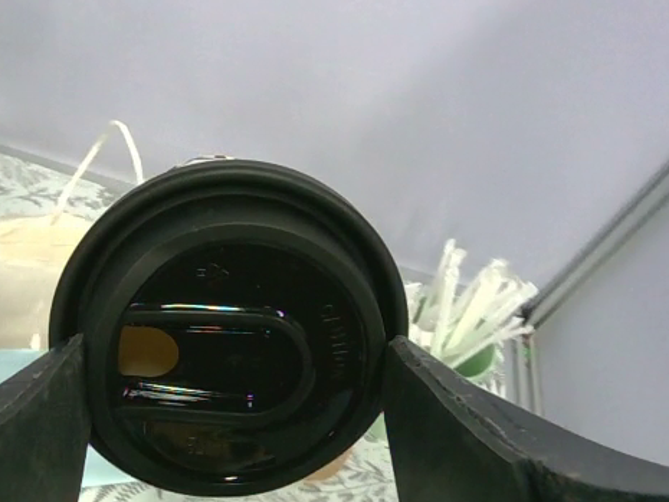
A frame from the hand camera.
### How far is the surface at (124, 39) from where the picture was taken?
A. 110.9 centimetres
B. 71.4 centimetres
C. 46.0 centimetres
B.

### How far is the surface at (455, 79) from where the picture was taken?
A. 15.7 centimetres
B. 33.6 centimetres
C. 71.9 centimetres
C.

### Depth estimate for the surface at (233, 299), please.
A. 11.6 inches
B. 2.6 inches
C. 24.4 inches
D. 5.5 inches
D.

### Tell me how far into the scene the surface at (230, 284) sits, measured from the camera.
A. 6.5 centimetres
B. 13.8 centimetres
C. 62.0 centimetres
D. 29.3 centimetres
B.

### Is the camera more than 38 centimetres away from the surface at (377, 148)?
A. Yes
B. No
A.

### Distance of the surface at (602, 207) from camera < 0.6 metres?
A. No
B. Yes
A.

